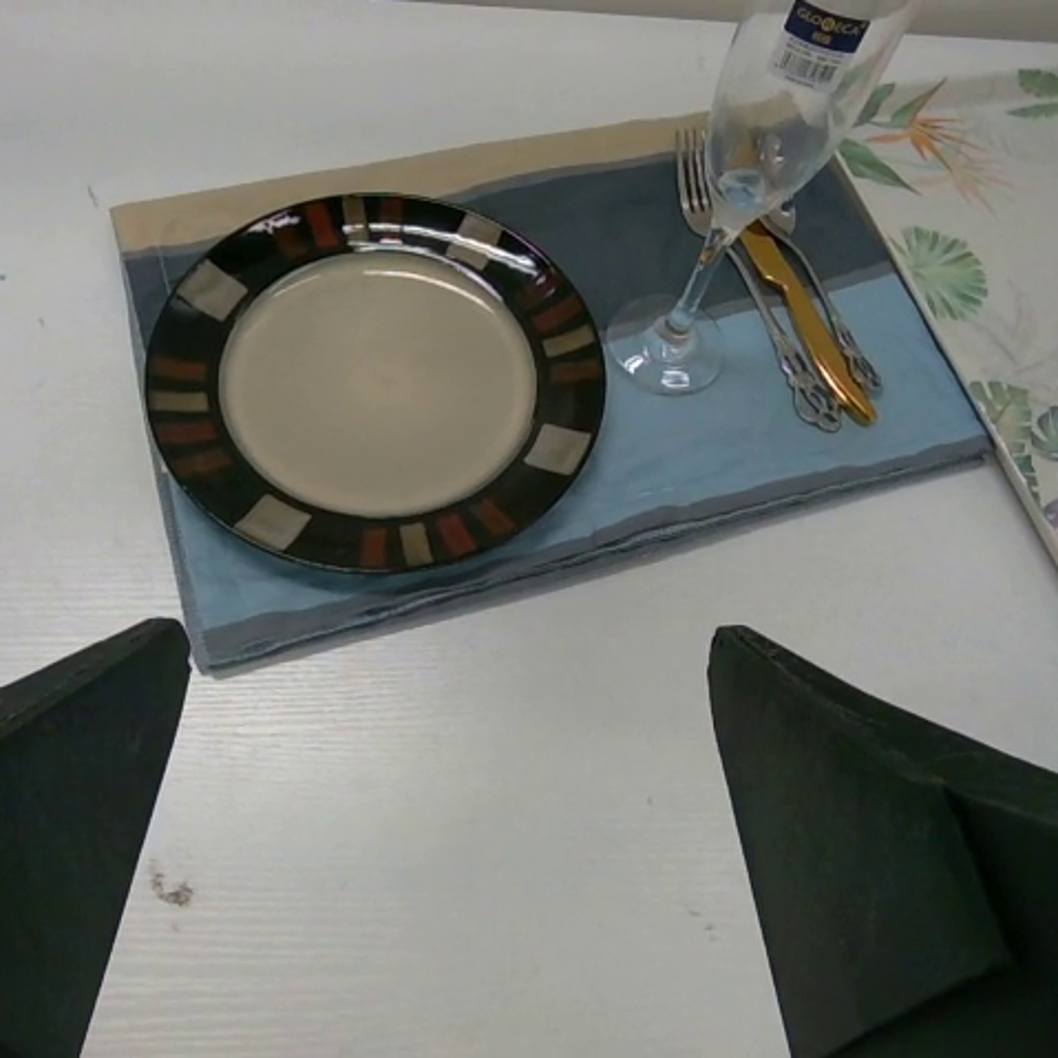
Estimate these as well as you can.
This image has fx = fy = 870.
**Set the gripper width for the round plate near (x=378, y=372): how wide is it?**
21.8cm

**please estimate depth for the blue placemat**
42.9cm

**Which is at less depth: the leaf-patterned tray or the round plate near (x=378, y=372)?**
the round plate

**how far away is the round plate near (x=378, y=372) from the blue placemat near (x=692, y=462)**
16.3cm

